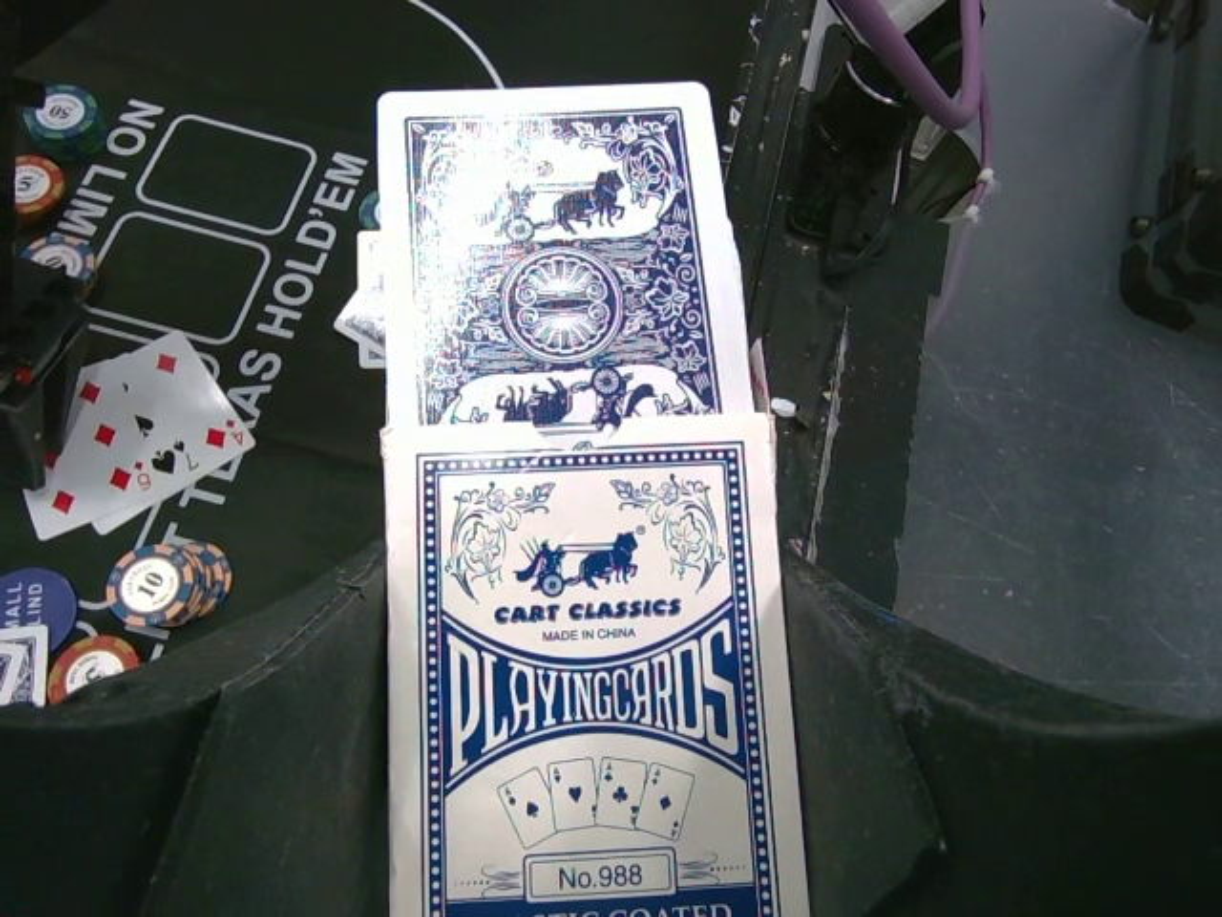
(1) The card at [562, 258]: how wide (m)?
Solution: About 0.064 m across.
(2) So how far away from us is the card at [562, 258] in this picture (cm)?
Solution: Maybe 13.7 cm.
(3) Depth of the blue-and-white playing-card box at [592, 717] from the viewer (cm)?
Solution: Roughly 11.4 cm from the viewpoint.
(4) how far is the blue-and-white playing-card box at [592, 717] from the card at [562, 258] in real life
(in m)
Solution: Looks like 0.080 m.
